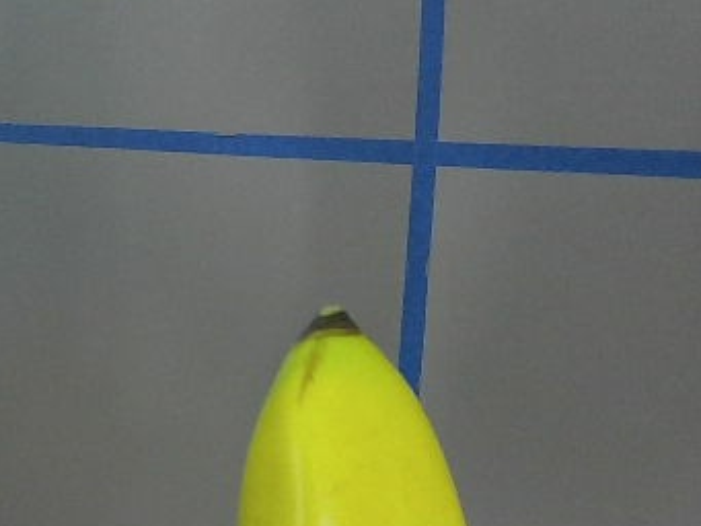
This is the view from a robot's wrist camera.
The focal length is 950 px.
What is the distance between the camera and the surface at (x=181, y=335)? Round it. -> approximately 17in
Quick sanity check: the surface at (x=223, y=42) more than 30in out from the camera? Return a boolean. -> false
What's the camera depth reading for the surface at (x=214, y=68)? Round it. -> approximately 17in
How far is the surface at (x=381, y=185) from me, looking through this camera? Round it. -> approximately 16in
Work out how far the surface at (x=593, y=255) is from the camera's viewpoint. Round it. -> approximately 15in
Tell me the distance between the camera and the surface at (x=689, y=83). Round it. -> approximately 14in
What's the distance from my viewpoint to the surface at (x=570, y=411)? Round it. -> approximately 15in
